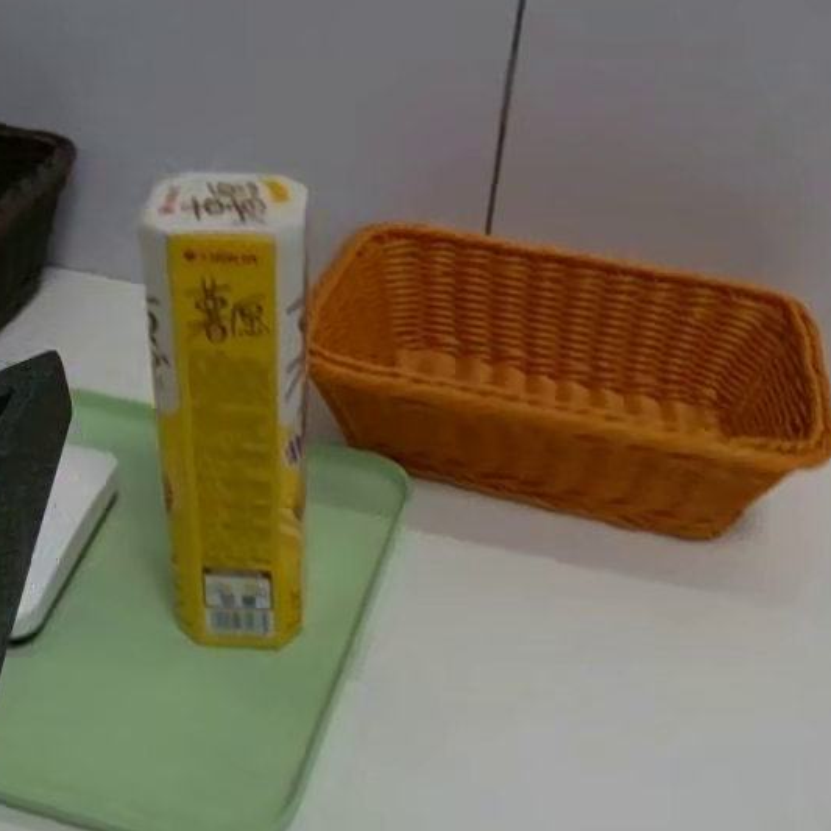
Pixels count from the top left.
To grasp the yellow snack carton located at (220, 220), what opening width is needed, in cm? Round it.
about 6 cm
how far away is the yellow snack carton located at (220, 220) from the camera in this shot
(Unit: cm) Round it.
about 36 cm
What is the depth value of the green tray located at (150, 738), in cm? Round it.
about 44 cm
